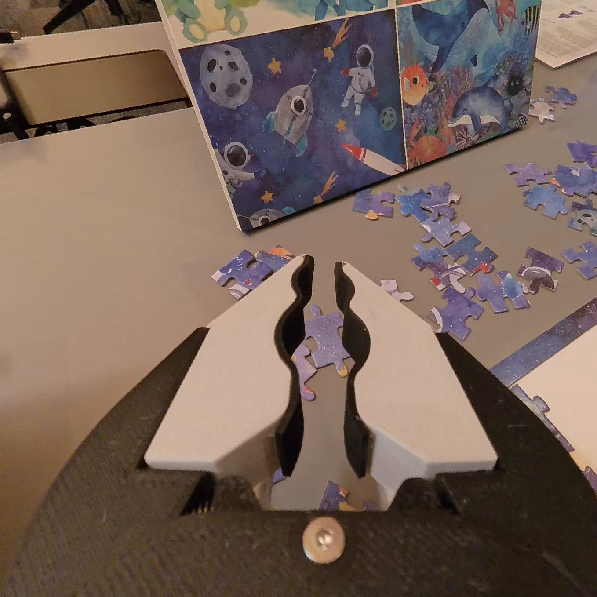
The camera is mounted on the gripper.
<question>Range to point (544, 64) in centimetres? Answer in JSON.</question>
<answer>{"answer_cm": 39.8}</answer>
<question>Range to point (595, 83) in centimetres? Answer in JSON.</question>
<answer>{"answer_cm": 38.0}</answer>
<question>Range to point (100, 461) in centimetres? Answer in JSON.</question>
<answer>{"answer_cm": 6.7}</answer>
<question>Range to point (107, 115) in centimetres? Answer in JSON.</question>
<answer>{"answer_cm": 34.9}</answer>
<question>Range to point (447, 372) in centimetres? Answer in JSON.</question>
<answer>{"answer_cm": 8.0}</answer>
